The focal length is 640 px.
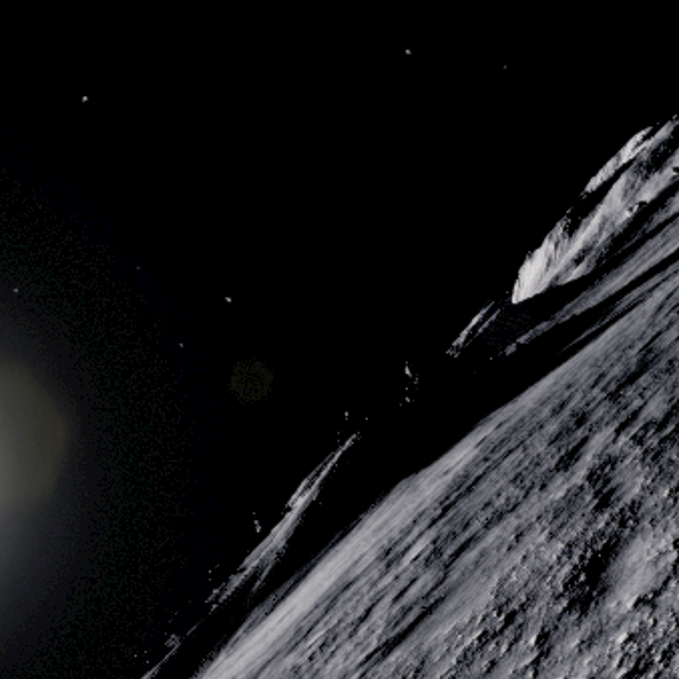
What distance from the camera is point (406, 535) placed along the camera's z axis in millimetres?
13533

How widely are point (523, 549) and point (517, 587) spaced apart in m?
0.93

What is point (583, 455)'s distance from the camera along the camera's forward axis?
868cm

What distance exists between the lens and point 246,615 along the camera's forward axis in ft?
81.0

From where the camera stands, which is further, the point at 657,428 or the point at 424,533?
the point at 424,533

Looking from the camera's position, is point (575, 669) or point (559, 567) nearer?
point (575, 669)

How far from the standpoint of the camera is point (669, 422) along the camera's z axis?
7.13m

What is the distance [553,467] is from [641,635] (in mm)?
5533

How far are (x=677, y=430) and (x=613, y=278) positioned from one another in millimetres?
34026

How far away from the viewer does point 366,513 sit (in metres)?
23.1

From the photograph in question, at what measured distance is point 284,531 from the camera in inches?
1240

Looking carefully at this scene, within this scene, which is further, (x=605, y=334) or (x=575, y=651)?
(x=605, y=334)

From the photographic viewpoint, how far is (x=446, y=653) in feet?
20.0

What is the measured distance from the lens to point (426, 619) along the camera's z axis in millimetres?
7499

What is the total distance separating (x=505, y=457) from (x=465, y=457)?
4.19m

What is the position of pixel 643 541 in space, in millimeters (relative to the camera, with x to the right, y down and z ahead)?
(2459, 1640, 5052)

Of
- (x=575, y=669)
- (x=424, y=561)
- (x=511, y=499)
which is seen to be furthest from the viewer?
(x=424, y=561)

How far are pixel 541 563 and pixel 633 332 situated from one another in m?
9.68

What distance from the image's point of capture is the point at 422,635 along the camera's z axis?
280 inches

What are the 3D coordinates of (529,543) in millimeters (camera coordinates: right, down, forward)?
(2158, 2324, 7131)

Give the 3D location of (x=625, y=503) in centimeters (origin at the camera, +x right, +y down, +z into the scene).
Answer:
(276, 159, 603)

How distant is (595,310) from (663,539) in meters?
23.3

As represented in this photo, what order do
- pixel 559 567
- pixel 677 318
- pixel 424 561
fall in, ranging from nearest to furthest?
1. pixel 559 567
2. pixel 424 561
3. pixel 677 318
